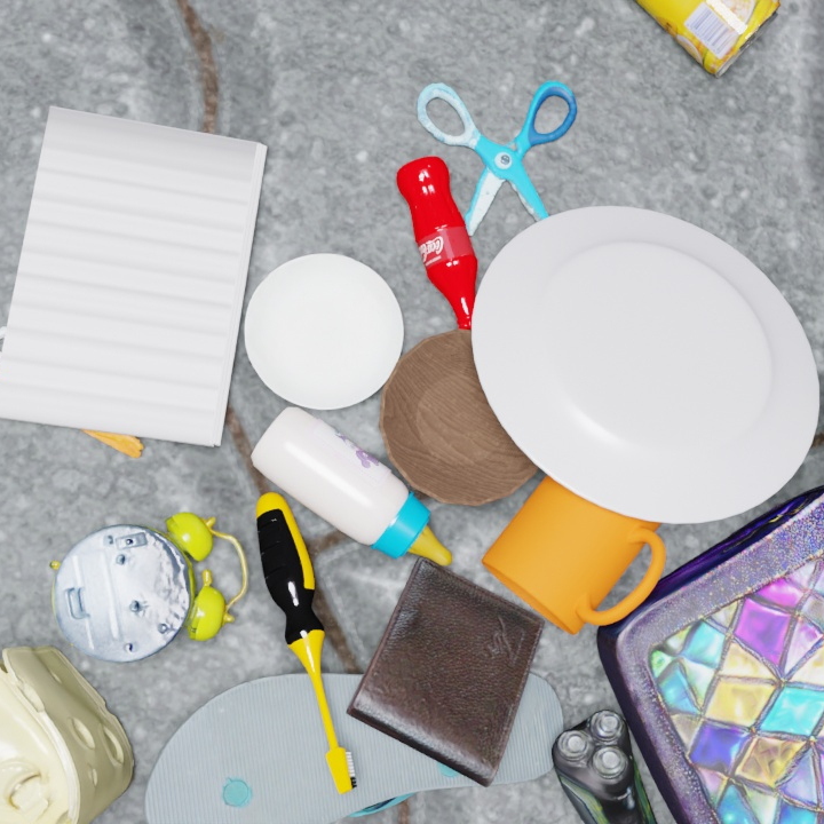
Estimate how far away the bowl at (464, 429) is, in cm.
70.4
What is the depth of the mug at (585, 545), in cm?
66.9
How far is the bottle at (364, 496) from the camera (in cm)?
68.1
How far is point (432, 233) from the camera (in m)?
0.70
